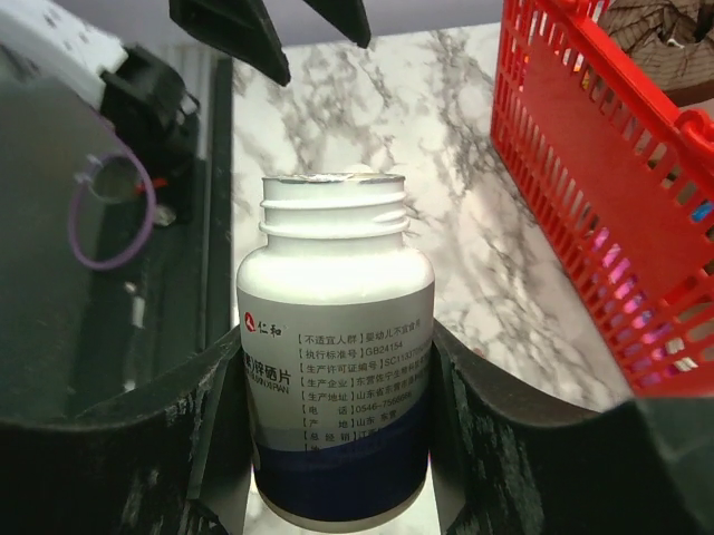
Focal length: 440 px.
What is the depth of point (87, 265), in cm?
49.9
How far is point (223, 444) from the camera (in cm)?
9.9
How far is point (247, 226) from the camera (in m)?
0.530
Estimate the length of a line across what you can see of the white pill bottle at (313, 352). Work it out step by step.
Real size ~ 4.5 cm
Edges: (244, 352), (430, 352)
Size in the image = 430 - 244 = 186 px
